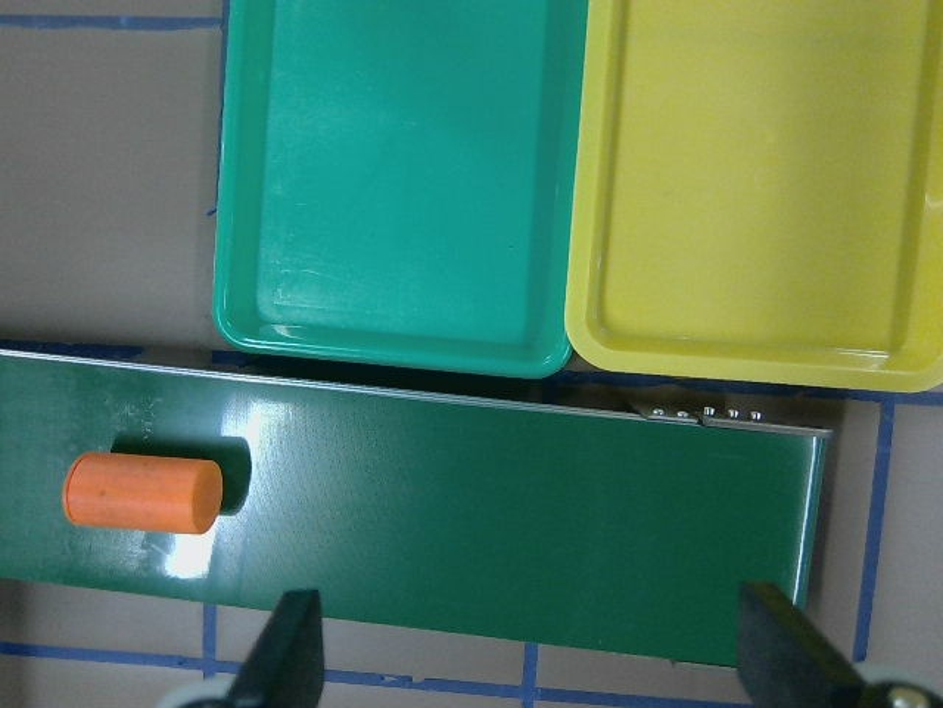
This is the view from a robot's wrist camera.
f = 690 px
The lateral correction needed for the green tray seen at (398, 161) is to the left.
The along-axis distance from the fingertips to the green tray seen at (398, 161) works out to 34.3 cm.
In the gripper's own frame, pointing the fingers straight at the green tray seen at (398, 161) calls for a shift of 6.7 cm left and 15.7 cm up.
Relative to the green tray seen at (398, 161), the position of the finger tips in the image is lower.
